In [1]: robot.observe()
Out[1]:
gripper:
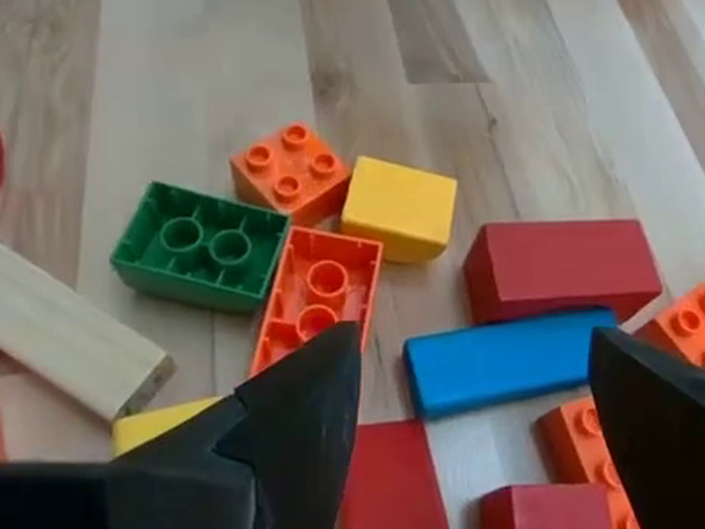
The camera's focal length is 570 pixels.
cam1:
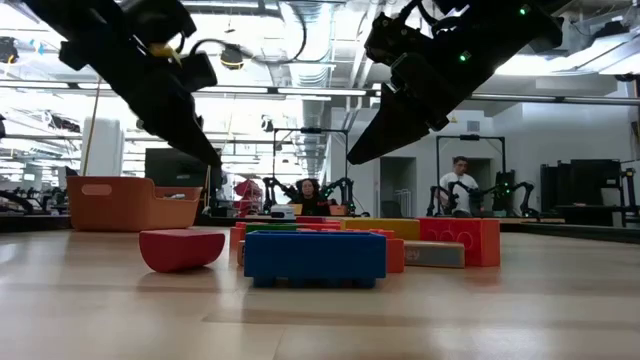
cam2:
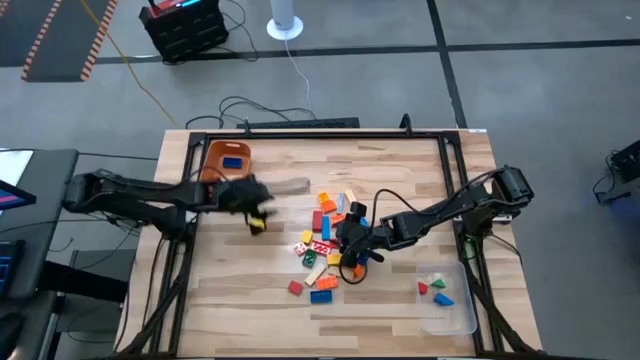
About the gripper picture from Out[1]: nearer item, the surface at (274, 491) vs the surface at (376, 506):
the surface at (274, 491)
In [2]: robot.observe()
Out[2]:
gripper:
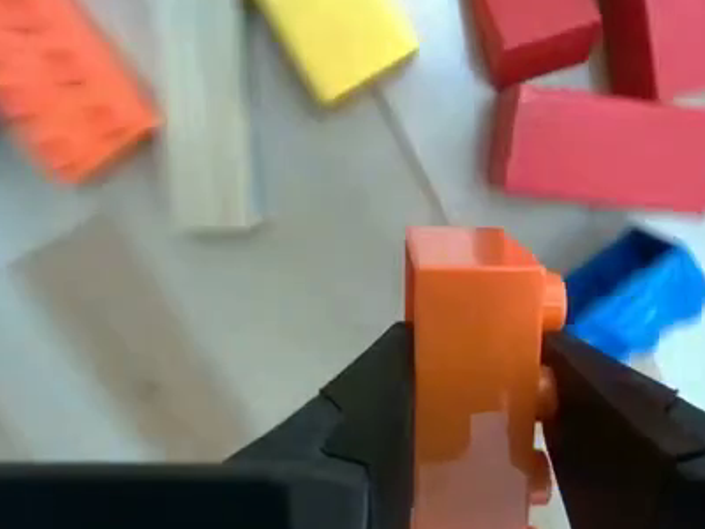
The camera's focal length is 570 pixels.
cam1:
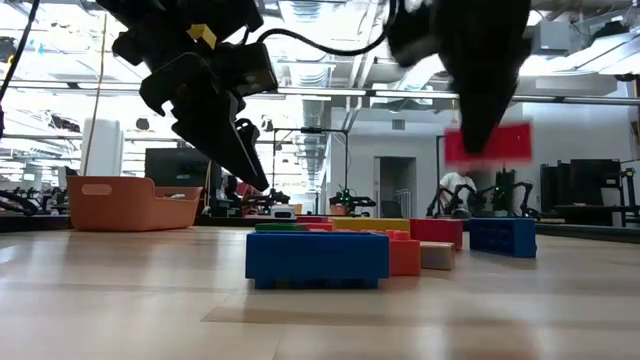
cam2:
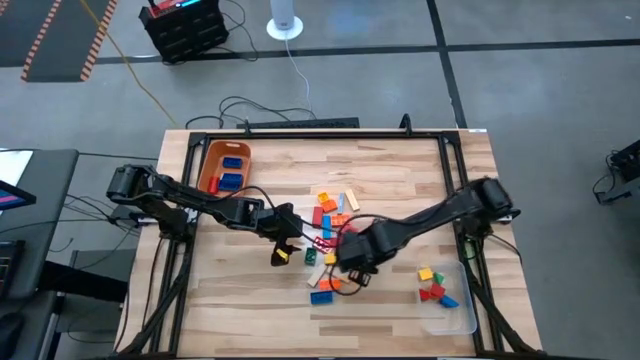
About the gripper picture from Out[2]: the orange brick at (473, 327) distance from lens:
8.3 cm
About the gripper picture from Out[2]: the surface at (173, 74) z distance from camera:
16.0 cm
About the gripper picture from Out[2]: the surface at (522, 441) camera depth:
8.7 cm
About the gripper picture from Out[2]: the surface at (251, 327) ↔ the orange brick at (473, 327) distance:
12.1 cm
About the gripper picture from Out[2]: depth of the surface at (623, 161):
14.4 cm
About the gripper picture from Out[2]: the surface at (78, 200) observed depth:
18.5 cm
